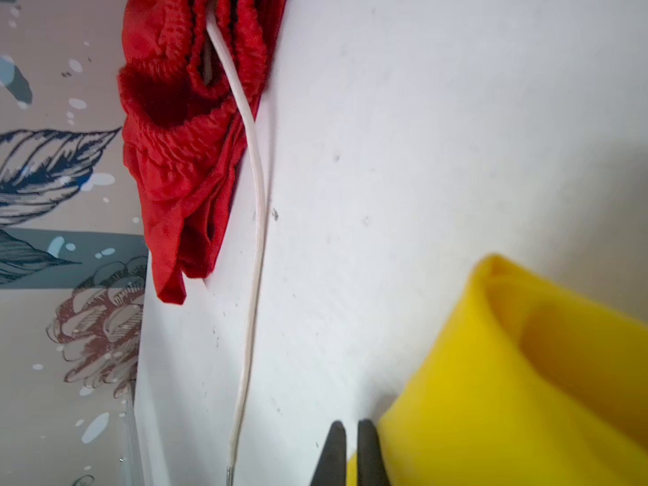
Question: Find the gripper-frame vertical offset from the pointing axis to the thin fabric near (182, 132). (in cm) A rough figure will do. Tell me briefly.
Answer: Go 7 centimeters up.

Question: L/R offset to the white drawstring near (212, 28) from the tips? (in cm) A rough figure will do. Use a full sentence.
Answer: Centering the tool tip on the white drawstring near (212, 28) calls for a sideways translation of 6 centimeters left.

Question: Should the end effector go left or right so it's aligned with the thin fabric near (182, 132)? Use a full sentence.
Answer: The side of the gripper that the thin fabric near (182, 132) is on is the left.

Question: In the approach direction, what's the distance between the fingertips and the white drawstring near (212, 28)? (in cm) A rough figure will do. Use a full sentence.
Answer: Looking down the gripper's axis, the fingertips are behind the white drawstring near (212, 28) by 11 centimeters.

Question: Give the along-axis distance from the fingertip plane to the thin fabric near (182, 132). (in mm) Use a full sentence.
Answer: The fingertips would draw level with the thin fabric near (182, 132) after a forward move of 98 millimeters.

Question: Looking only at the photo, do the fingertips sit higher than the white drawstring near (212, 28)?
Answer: No.

